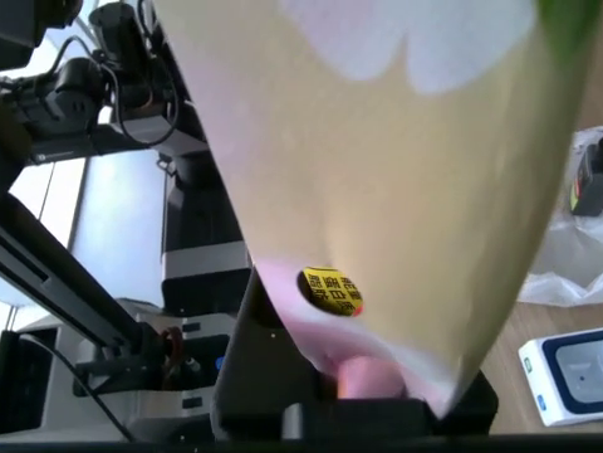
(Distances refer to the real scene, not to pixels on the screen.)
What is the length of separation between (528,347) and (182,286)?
0.500 meters

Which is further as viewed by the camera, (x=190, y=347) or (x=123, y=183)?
(x=123, y=183)

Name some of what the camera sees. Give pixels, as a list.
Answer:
- pouch (388, 151)

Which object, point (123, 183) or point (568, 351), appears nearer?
point (568, 351)

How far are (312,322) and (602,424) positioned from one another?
1.875 ft

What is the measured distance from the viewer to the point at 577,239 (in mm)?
617

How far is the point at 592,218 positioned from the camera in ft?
2.001

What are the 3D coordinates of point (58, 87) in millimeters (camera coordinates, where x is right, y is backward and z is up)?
(-326, -536, 187)

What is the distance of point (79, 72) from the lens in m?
0.542

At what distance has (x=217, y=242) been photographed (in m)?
0.694

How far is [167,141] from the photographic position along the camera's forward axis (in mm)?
629

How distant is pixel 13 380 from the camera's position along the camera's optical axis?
21.07 inches

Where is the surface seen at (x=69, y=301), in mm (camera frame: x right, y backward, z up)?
(-205, -355, -66)

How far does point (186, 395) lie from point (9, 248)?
1.229 feet

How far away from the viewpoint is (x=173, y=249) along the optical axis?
69.4 cm

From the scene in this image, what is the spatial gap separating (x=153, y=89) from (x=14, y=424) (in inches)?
19.05

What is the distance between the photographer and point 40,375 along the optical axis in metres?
0.542
